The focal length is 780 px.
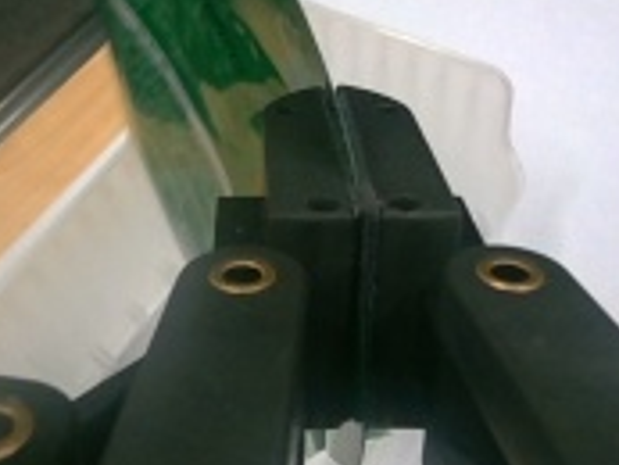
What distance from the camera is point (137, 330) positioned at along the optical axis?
366 millimetres

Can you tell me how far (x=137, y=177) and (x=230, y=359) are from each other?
0.269 meters

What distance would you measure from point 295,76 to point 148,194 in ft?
0.721

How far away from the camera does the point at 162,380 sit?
0.210ft

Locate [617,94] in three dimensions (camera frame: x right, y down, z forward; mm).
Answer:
(168, -76, 428)

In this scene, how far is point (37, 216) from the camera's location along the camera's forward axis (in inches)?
16.90

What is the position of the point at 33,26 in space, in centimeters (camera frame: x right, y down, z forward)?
(-54.6, -40.7, 148.9)

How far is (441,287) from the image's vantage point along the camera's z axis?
3.10 inches

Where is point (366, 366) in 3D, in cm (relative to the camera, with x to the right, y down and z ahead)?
(0.6, 1.5, 9.0)

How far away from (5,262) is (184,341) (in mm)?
370

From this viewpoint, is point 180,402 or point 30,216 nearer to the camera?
point 180,402

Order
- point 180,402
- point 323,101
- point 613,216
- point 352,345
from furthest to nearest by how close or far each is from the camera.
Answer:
point 613,216, point 323,101, point 352,345, point 180,402

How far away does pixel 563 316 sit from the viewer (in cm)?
7.2

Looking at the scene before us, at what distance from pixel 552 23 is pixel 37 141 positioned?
1.041ft

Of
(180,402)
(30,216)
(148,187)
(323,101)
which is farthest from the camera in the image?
(30,216)

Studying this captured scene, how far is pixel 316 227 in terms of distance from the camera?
0.282ft

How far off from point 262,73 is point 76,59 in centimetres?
141.0

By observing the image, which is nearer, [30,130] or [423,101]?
[423,101]

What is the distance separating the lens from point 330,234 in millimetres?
86

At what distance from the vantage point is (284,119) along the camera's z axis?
4.40 inches

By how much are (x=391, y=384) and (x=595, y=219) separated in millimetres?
325

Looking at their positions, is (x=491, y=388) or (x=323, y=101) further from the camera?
(x=323, y=101)

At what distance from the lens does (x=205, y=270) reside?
0.261 feet
